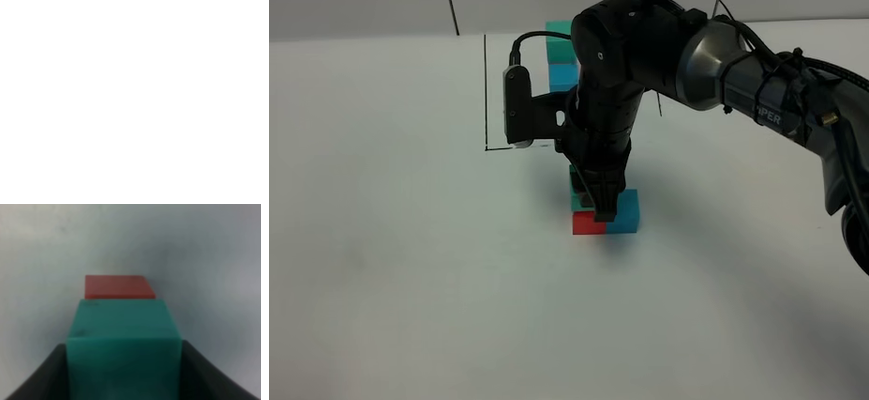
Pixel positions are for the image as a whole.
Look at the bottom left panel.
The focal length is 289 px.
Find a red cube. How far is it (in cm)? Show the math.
Position in the image: (119, 287)
Opposite edges: (84, 286), (150, 286)
Size in the image = 150 − 84 = 66 px
Physical size ≈ 4.0 cm
Distance = focal length × physical size ÷ size in the image = 289 × 4.0 ÷ 66 = 17.5 cm
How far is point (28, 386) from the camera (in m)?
0.103
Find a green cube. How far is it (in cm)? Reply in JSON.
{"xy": [123, 338], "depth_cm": 11.4}
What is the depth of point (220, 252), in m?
0.199
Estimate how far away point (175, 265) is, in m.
0.198
